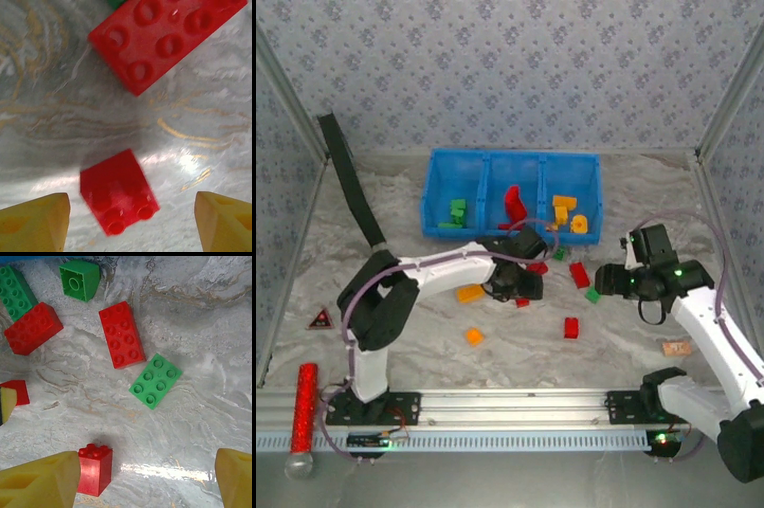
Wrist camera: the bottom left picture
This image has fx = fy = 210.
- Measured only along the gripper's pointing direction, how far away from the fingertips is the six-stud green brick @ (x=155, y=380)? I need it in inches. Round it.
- 5 inches
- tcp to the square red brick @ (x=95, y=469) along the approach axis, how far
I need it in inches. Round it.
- 3 inches
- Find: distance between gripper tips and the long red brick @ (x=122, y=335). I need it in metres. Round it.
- 0.14 metres
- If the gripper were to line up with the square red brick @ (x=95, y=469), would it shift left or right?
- left
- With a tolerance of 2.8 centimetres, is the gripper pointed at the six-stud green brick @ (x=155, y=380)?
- yes
